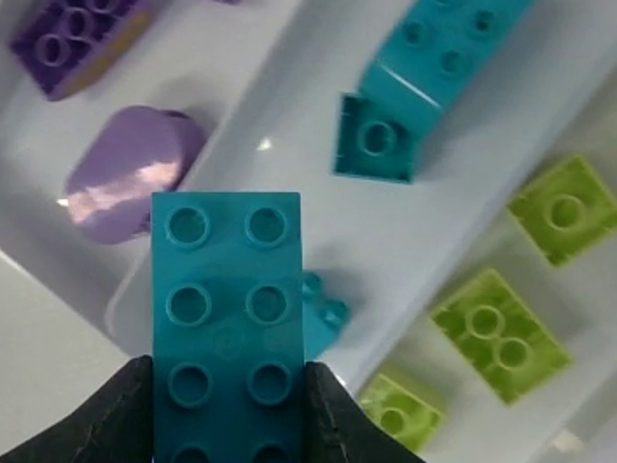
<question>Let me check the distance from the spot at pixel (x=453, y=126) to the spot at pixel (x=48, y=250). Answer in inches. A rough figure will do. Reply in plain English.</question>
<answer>The distance is about 7 inches.</answer>
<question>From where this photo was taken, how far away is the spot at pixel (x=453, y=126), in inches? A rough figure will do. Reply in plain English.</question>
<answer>About 11 inches.</answer>
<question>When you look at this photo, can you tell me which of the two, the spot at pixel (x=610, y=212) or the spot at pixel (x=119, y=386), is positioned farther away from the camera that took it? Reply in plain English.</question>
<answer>The spot at pixel (x=610, y=212) is deeper.</answer>
